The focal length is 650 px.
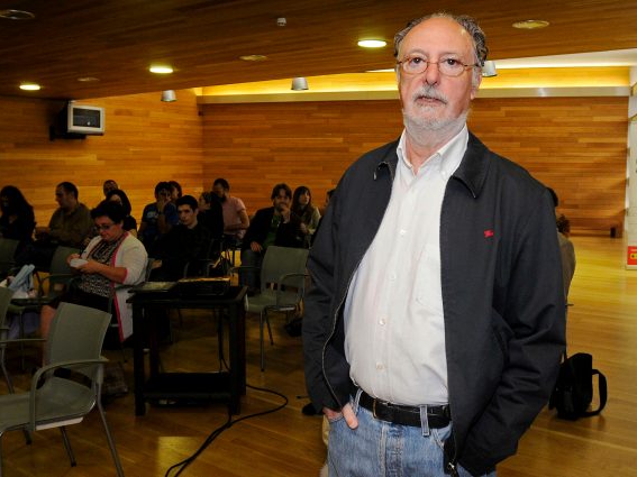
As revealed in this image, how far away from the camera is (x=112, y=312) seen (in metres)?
4.87

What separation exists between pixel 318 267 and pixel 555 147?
44.3ft

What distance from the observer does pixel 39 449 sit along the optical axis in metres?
3.74

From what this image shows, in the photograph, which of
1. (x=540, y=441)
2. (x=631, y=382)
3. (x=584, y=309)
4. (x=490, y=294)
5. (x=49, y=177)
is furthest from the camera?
(x=49, y=177)

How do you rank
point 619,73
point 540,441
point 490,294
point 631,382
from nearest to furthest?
point 490,294, point 540,441, point 631,382, point 619,73

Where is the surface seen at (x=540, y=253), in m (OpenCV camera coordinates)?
(0.49, 0.03, 1.44)

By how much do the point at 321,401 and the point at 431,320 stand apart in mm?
390

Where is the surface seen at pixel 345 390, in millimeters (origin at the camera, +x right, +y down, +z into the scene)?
(69, 388, 1671)

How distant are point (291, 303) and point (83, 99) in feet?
23.9

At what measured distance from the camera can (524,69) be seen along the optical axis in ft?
46.0

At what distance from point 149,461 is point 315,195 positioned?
1171cm

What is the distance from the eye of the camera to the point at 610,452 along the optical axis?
377 centimetres

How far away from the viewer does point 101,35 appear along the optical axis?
5314 millimetres

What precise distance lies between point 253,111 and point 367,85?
2.74 meters

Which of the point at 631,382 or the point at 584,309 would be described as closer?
the point at 631,382

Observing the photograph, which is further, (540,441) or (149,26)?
(149,26)

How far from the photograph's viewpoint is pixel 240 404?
4451 mm

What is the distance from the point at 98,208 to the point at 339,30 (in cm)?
236

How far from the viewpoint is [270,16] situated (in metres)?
4.73

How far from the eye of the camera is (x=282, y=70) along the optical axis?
7547 millimetres

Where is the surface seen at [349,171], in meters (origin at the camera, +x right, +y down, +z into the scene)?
(0.08, -0.18, 1.75)

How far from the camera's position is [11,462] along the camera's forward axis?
3.56m

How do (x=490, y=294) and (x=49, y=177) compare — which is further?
(x=49, y=177)
